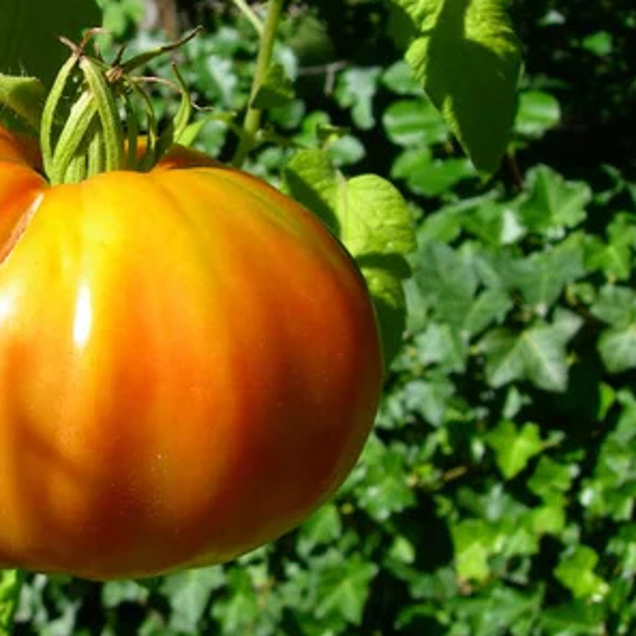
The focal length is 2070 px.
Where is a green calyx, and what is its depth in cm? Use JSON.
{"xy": [108, 114], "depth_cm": 34.0}
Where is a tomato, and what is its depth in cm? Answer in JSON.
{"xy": [56, 350], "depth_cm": 32.0}
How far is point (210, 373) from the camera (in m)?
0.319
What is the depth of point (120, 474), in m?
0.321
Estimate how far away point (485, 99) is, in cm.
39.4
